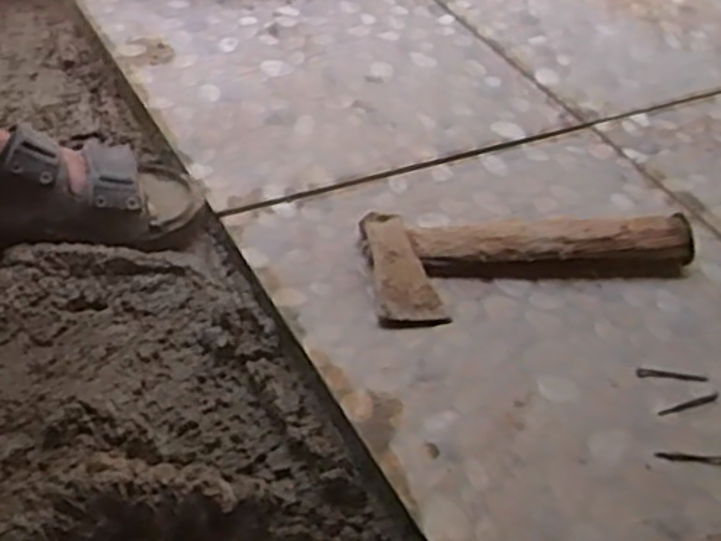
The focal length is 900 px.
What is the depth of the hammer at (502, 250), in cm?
71.7
